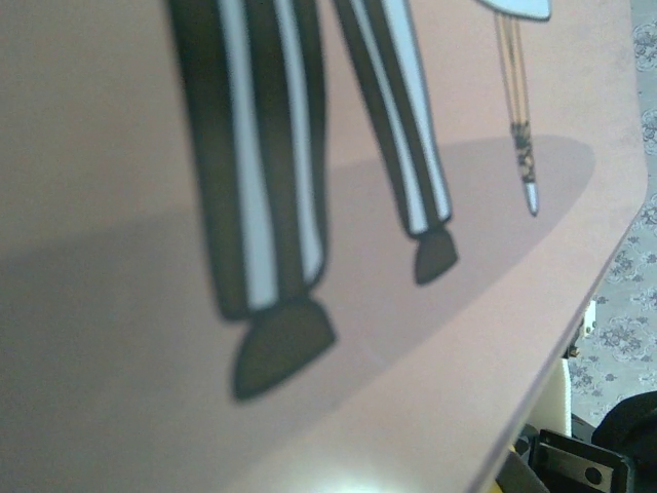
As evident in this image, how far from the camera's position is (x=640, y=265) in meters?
0.56

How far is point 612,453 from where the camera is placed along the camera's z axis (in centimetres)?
15.9

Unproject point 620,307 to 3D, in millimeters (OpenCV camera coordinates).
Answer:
(416, 88, 577)

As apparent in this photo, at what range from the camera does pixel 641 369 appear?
0.57m

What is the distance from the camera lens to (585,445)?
0.17 meters

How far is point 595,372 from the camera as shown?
0.60m

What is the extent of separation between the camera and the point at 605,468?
0.16m

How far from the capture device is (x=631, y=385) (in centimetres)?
57.7

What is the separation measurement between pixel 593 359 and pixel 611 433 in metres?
0.46

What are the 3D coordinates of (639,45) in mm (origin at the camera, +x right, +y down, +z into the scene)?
(419, -276, 546)

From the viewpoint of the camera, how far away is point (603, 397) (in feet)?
1.95

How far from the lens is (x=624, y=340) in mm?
578

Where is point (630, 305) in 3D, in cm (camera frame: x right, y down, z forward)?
(42.7, 8.4, 57.1)
